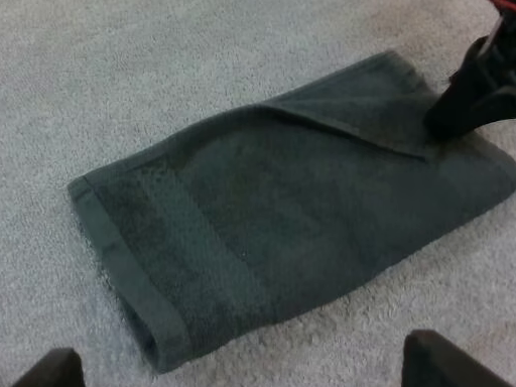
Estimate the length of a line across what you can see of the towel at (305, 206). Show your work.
Physical size ≈ 14.4 cm
Edges: (258, 103), (346, 294)
Apparent size = sqrt((346 - 258)^2 + (294 - 103)^2) = 210 px
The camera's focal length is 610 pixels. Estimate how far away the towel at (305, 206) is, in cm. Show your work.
Depth = focal length * physical size / apparent size = 610 * 14.4 / 210 = 41.8 cm
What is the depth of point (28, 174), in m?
0.387
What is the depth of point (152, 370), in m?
0.349
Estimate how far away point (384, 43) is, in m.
0.502
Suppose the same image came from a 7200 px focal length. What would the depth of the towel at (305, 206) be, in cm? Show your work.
Depth = focal length * physical size / apparent size = 7200 * 14.4 / 210 = 493.7 cm
